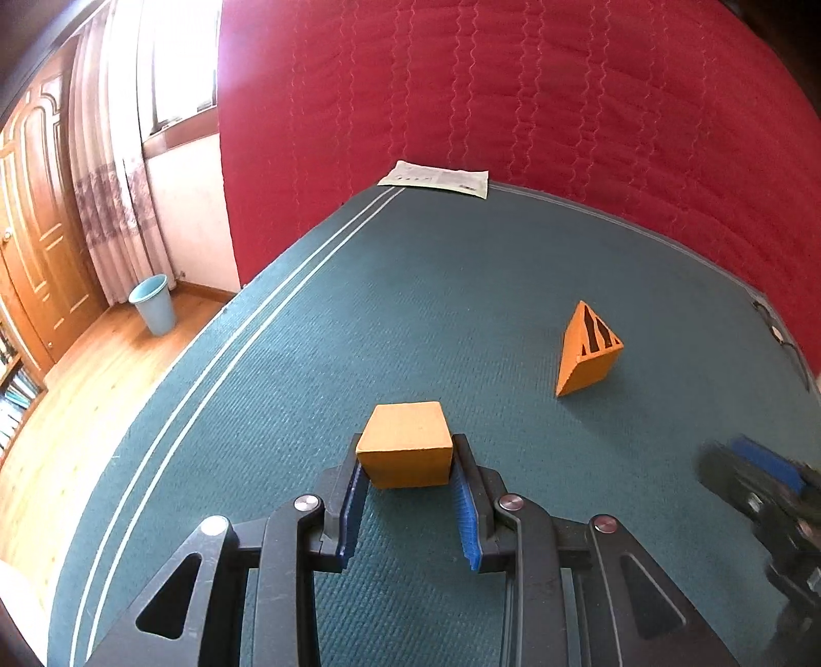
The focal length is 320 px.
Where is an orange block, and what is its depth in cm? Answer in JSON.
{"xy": [405, 444], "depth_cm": 10.0}
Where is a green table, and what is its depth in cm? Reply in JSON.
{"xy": [410, 287], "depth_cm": 22.1}
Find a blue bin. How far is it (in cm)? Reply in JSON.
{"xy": [152, 303], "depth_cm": 104.6}
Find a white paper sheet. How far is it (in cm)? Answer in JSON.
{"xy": [436, 177], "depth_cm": 38.7}
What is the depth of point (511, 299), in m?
0.218
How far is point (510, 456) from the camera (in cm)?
13.7
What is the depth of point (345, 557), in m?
0.069
